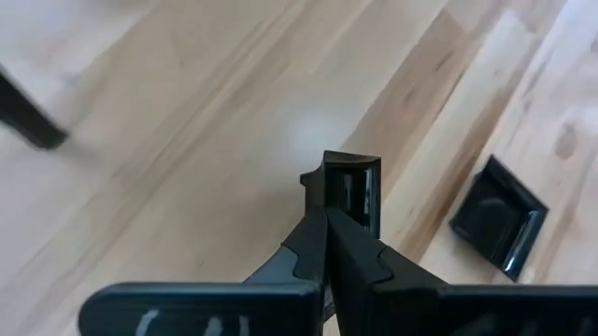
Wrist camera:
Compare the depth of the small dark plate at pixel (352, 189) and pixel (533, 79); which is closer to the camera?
The small dark plate at pixel (352, 189) is the nearer one.
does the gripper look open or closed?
it looks closed, with its black jaws meeting in the middle.
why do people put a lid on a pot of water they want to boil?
the lid keeps the heat in so the water boils faster.
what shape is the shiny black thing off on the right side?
it's roughly square, with a raised edge.
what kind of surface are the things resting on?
they're on a light wooden surface with visible grain and planks.
